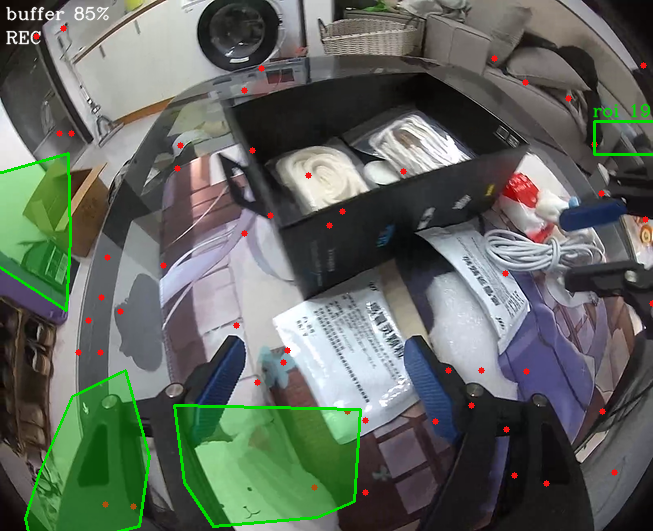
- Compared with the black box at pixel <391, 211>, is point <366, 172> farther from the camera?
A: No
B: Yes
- B
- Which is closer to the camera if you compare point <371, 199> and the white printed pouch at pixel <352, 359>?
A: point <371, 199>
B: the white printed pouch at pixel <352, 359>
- A
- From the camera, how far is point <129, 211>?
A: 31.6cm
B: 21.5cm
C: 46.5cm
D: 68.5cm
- B
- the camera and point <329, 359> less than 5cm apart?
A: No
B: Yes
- A
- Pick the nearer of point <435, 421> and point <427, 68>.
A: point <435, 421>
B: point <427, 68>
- A
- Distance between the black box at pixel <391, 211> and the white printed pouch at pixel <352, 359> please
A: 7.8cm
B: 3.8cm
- A
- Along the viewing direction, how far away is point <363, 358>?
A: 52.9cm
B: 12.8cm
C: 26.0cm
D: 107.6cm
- B
